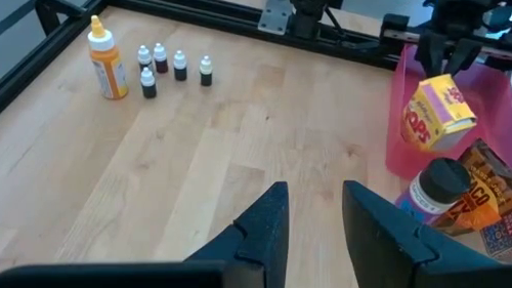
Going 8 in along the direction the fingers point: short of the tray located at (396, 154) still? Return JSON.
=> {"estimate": true}
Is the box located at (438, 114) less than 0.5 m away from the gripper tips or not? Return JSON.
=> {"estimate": true}
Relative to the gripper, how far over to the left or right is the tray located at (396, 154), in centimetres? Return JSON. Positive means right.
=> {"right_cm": 14.0}
